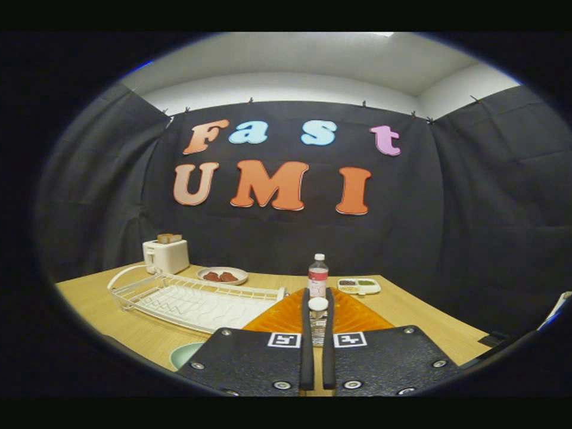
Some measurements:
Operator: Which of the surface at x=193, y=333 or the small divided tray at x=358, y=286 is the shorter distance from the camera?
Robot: surface at x=193, y=333
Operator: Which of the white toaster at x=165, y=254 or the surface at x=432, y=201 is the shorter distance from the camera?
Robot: white toaster at x=165, y=254
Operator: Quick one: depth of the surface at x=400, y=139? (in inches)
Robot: 33.5
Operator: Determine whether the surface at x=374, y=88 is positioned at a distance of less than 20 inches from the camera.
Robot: no
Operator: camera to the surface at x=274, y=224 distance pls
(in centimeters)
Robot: 84.7
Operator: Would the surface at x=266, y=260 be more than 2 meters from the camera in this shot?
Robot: no
